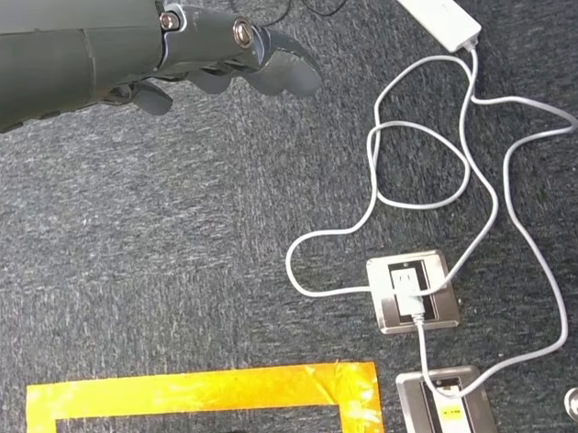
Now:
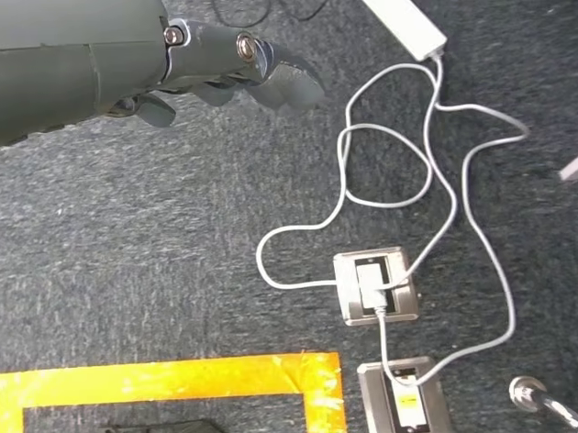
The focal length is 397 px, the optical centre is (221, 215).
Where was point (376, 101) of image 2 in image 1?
[406, 97]
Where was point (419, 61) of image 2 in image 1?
[452, 52]
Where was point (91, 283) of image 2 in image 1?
[118, 294]
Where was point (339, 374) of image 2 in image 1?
[377, 385]
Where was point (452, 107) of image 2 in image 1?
[490, 100]
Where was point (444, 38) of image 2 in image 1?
[478, 26]
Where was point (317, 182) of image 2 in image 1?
[346, 184]
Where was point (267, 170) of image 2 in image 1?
[293, 173]
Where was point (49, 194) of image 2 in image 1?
[73, 205]
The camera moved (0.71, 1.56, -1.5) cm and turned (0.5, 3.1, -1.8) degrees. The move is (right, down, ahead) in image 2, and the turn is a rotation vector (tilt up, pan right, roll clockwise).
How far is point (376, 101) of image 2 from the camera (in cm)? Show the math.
In image 1: (406, 97)
Lens distortion: small
With the camera's turn undone = (406, 97) rotated by (-0.5, -3.1, 1.8) degrees = (383, 109)
Shift in y = 109 − 101 = 8 px, too small to triangulate
Estimated depth ≈ 64.9 cm
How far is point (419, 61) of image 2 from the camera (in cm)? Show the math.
In image 1: (452, 52)
Lens distortion: small
With the camera's turn undone = (452, 52) rotated by (-0.5, -3.1, 1.8) degrees = (428, 68)
Shift in x = 428 − 419 = 9 px, too small to triangulate
Estimated depth ≈ 65.1 cm
